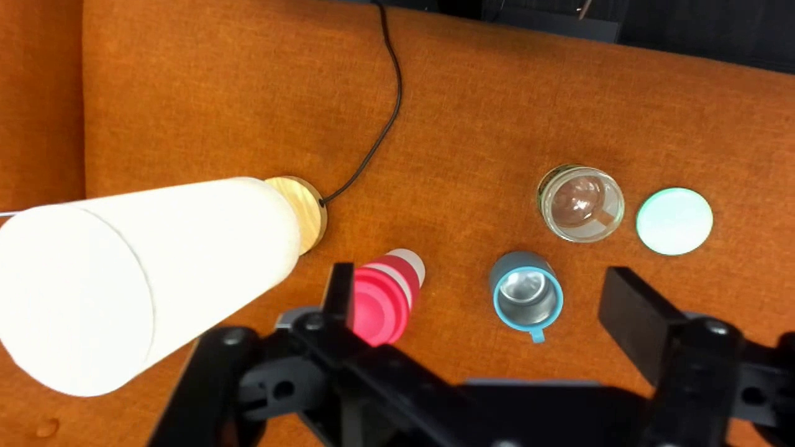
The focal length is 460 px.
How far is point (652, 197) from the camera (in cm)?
57.6
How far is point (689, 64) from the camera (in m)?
0.57
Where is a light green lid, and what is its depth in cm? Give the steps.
Pixel: (675, 221)
Endpoints: (674, 187), (674, 255)
Size in the image = 255 - 187 = 68 px
Physical size: about 8.7 cm
Depth = focal length * physical size / size in the image = 460 * 8.7 / 68 = 58.9 cm
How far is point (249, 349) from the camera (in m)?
0.10
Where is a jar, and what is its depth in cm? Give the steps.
Pixel: (580, 203)
Endpoints: (574, 242), (587, 166)
Size in the image = sqrt((587 - 574)^2 + (242 - 166)^2) = 77 px
Physical size: about 8.8 cm
Depth = focal length * physical size / size in the image = 460 * 8.8 / 77 = 52.6 cm
